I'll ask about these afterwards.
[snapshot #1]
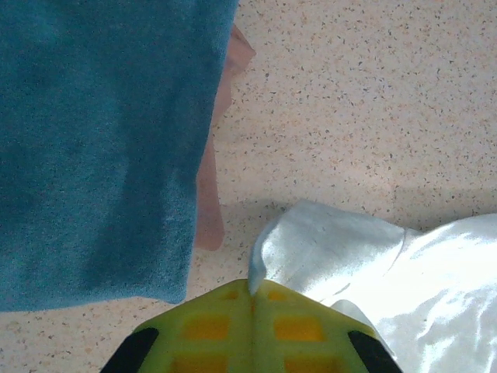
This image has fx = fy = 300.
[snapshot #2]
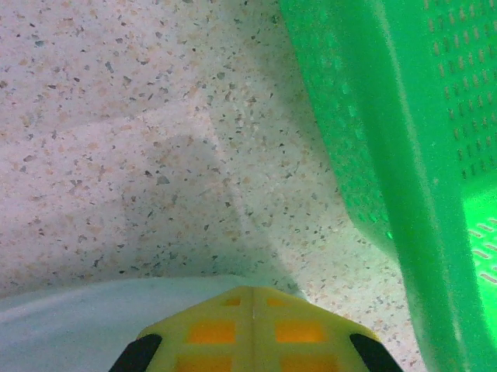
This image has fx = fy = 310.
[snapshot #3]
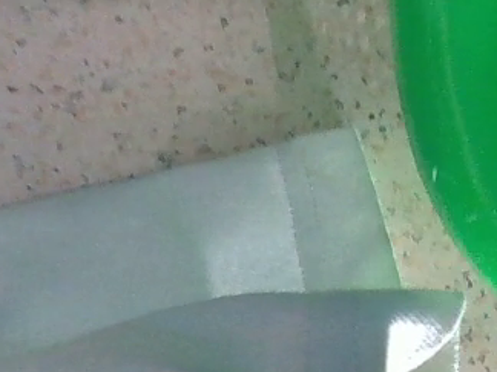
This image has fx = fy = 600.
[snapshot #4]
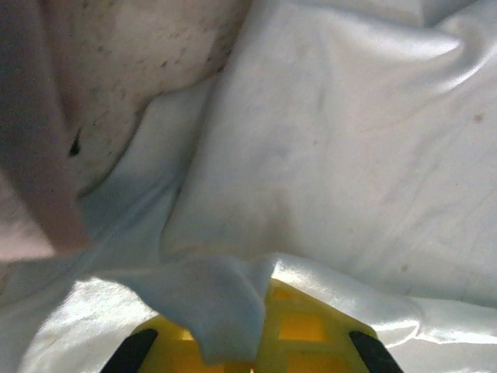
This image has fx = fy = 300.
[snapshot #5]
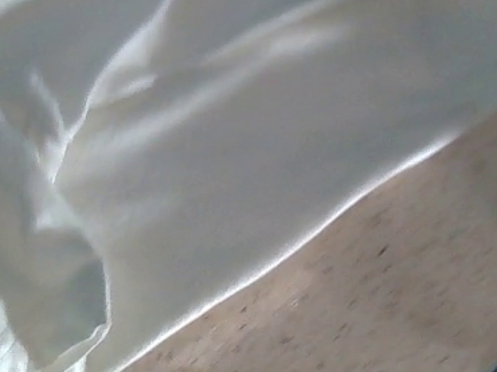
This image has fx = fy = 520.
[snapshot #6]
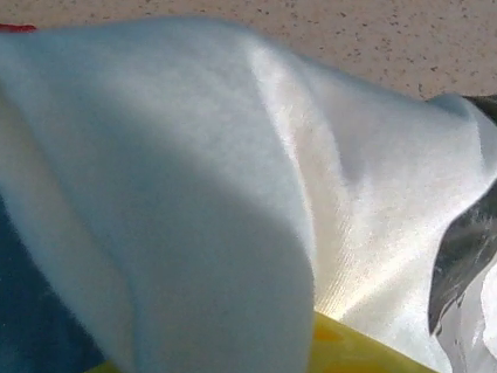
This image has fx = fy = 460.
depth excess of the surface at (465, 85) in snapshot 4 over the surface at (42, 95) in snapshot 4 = 12 cm.
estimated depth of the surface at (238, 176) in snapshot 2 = 15 cm.
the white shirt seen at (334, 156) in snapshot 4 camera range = 18 cm.
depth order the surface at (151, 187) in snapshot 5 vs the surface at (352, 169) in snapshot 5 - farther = The surface at (352, 169) in snapshot 5.
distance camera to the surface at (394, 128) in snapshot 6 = 10 cm.
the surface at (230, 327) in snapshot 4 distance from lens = 7 cm.
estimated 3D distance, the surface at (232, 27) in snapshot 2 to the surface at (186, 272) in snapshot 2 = 12 cm.
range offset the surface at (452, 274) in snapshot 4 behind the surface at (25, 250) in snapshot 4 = 17 cm.
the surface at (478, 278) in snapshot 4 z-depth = 27 cm.
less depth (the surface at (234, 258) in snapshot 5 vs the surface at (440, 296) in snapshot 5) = The surface at (234, 258) in snapshot 5.
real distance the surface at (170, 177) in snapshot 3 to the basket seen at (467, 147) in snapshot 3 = 10 cm.
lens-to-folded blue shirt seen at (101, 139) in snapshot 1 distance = 13 cm.
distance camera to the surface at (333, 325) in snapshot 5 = 25 cm.
